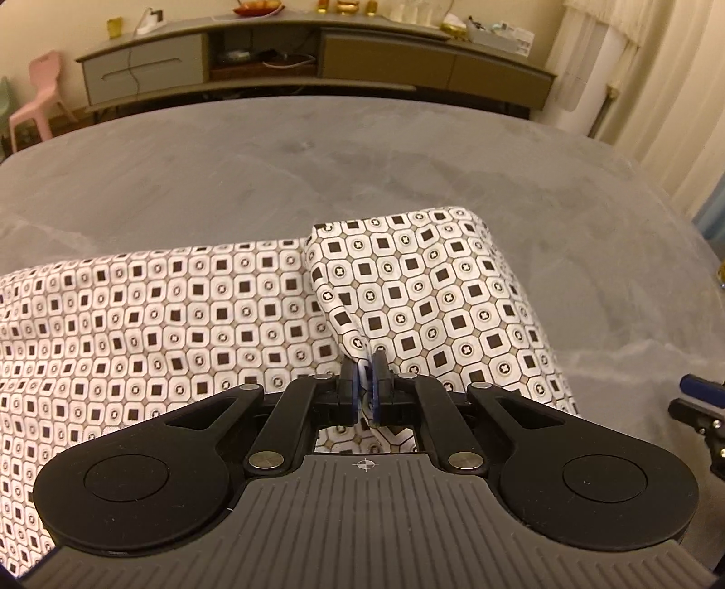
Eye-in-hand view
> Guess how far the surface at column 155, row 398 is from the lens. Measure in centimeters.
15.6 cm
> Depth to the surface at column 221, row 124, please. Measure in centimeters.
35.7 cm
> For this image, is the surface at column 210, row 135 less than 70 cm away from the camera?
Yep
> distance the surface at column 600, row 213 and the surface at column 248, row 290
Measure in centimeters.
45.4 cm
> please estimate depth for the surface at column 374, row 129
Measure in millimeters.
391 mm
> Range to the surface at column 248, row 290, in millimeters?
195 mm
